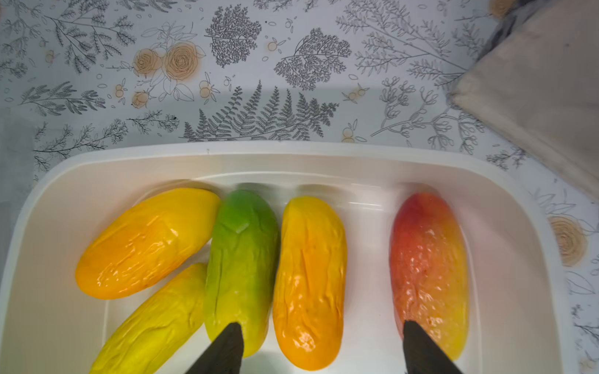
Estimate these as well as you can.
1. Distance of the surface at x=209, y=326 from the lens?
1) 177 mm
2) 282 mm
1) 177 mm
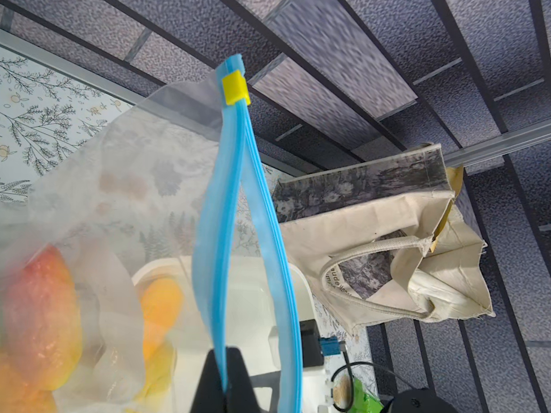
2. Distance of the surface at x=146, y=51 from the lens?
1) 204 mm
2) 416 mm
2) 416 mm
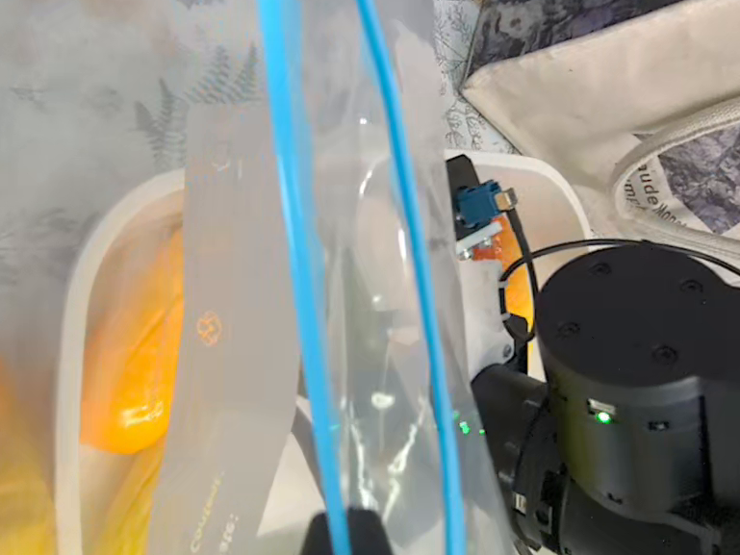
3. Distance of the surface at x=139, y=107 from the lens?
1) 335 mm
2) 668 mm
1) 335 mm
